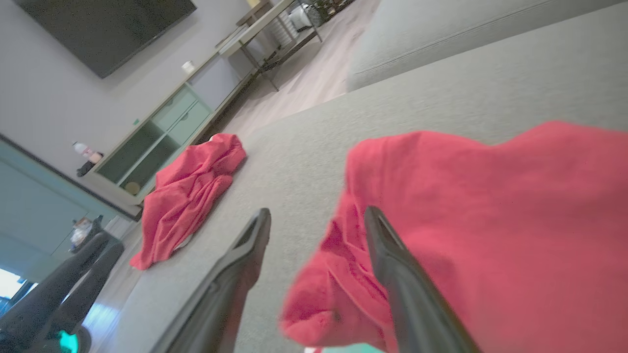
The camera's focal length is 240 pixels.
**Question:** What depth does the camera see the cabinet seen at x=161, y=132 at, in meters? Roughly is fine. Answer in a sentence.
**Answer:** Looking through the camera, the cabinet seen at x=161, y=132 is about 1.9m away.

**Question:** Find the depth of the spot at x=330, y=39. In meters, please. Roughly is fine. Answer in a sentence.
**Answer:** The camera is separated from the spot at x=330, y=39 by 2.1m.

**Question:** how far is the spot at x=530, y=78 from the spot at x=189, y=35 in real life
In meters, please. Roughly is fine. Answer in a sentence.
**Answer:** The distance of the spot at x=189, y=35 from the spot at x=530, y=78 is about 3.0m.

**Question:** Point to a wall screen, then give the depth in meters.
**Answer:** x=103, y=29, 1.8m

